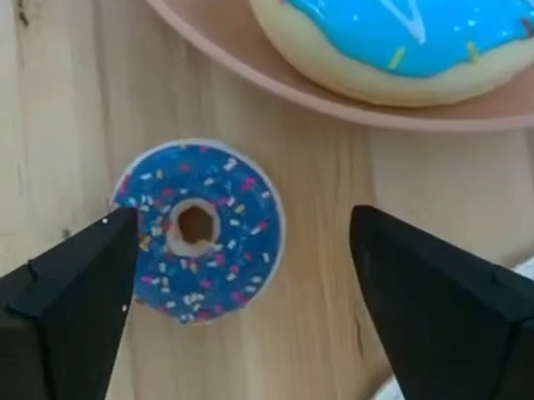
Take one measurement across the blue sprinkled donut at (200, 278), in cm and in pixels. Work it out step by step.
Physical size ≈ 4.4 cm
Edges: (182, 141), (223, 314)
Size in pixels = √((223 − 182)² + (314 − 141)²) = 178 px
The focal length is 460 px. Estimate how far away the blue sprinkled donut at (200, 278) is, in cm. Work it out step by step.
Distance = focal length × physical size ÷ size in pixels = 460 × 4.4 ÷ 178 = 11.4 cm
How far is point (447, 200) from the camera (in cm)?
12.7
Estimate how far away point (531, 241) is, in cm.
12.4
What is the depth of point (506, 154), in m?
0.126
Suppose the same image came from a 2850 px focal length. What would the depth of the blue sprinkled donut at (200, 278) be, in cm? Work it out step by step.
Distance = focal length × physical size ÷ size in pixels = 2850 × 4.4 ÷ 178 = 70.4 cm
